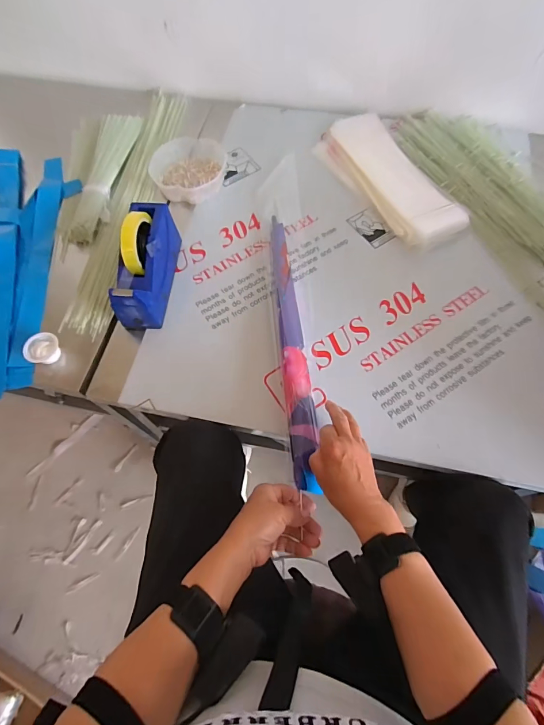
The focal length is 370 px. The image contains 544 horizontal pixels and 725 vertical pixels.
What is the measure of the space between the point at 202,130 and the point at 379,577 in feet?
3.134

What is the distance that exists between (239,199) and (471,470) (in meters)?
0.651

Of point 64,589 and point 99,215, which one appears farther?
point 64,589

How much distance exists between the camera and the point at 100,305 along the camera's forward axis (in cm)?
65.8

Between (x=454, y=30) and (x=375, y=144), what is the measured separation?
29.5 cm

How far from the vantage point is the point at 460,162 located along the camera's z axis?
2.487 ft

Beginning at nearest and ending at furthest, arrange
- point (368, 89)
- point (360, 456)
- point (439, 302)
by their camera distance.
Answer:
point (360, 456), point (439, 302), point (368, 89)

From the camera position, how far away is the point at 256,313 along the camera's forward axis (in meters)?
0.649

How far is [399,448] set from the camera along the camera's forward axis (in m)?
0.550

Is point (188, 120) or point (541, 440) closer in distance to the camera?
point (541, 440)

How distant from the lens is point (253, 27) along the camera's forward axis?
2.673 feet

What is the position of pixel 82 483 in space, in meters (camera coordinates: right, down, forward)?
(-0.493, 0.315, 0.961)

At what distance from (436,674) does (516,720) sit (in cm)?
5.7

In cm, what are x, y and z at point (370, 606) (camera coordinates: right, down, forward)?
(10.3, 25.5, 38.6)

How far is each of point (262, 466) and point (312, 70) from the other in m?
0.949

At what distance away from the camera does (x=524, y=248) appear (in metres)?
0.665

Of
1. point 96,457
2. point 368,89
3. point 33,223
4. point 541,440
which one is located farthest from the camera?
point 96,457

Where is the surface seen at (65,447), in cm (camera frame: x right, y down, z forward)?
(-55.4, 23.0, 99.3)

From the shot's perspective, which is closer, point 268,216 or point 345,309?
point 345,309

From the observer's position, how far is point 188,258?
70.6 centimetres

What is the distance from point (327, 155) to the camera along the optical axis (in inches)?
31.59

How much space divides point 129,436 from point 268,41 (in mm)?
1011

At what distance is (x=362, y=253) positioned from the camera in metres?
0.695
